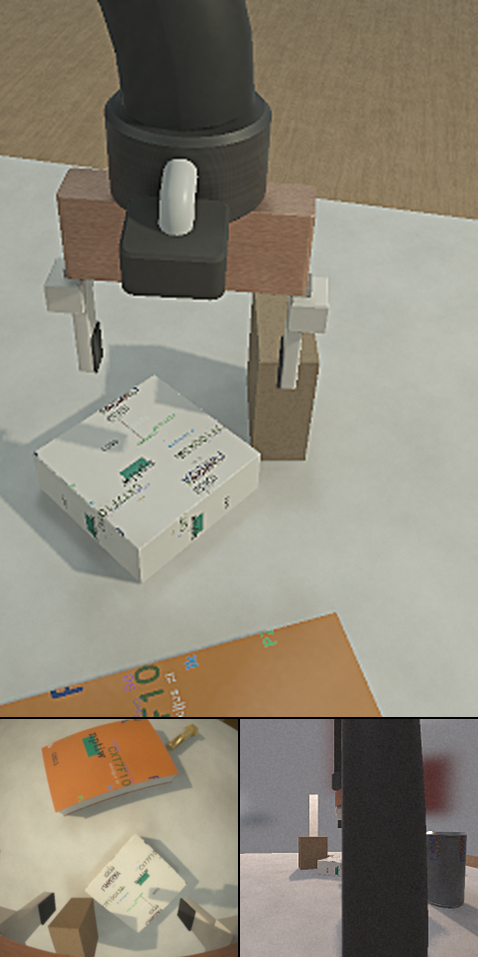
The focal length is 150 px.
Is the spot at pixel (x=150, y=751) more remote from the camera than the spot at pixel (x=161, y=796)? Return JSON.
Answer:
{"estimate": false}
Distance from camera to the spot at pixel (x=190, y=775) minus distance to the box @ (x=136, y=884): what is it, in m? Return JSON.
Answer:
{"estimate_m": 0.044}
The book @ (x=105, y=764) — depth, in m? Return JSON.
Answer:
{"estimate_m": 0.199}
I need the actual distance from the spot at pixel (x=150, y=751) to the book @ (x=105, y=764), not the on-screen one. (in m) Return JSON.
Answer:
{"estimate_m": 0.072}
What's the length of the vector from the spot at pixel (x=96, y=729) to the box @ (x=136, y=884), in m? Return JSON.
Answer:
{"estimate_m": 0.257}
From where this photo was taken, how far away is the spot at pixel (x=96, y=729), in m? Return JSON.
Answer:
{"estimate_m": 0.202}
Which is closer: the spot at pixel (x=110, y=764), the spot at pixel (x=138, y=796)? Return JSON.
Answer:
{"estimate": "spot at pixel (x=110, y=764)"}
